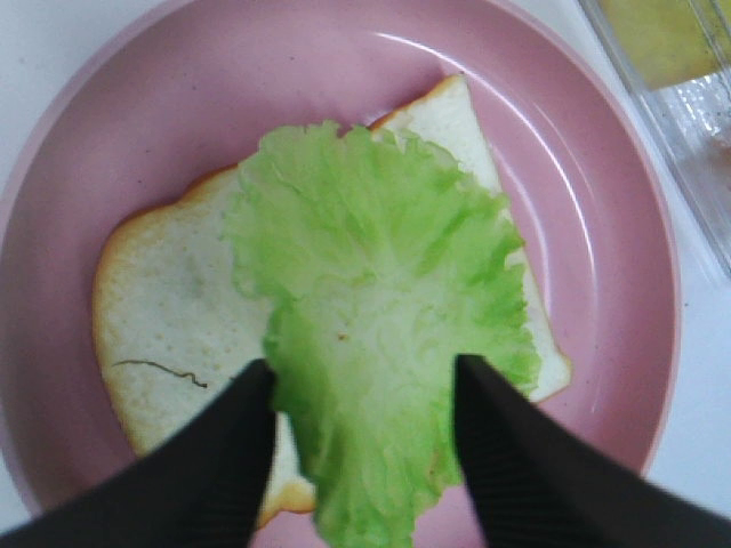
- hmm, the plate at (178,97)... left of my hand or right?
- Left
- remaining gripper advance to the plate at (178,97)? Measure in inches. Roughly is fine.
- Roughly 3 inches
- Up or down in my own frame, to aim at the plate at (178,97)?
- Up
